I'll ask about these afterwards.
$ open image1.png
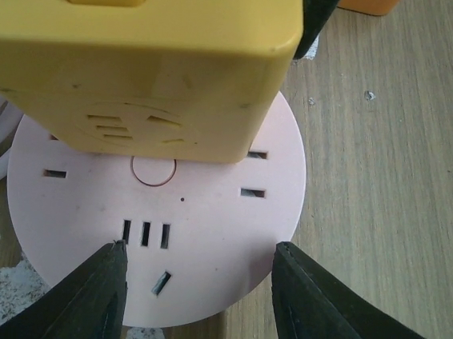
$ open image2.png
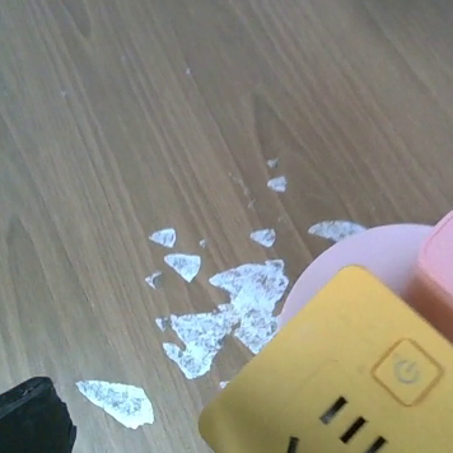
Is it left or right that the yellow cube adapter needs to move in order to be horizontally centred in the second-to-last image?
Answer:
right
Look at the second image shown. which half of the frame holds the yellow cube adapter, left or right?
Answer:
right
